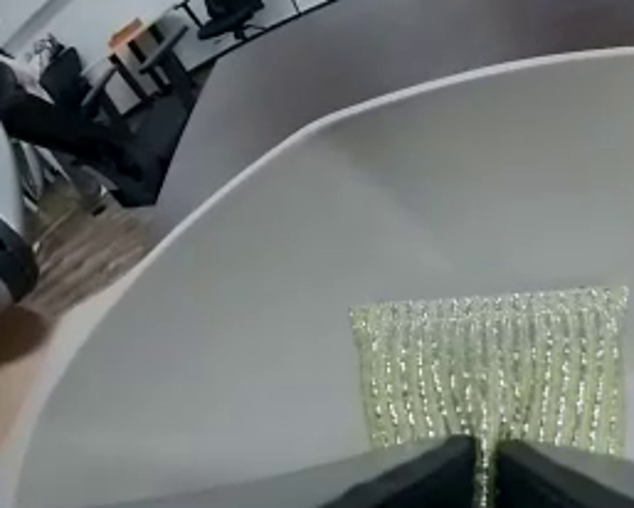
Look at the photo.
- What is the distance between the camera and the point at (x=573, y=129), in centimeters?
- 9.2 cm.
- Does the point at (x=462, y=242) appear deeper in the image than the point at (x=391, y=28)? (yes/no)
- no
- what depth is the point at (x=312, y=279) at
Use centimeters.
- That's 13.3 cm.
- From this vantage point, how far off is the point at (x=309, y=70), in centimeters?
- Somewhere near 42.8 cm.
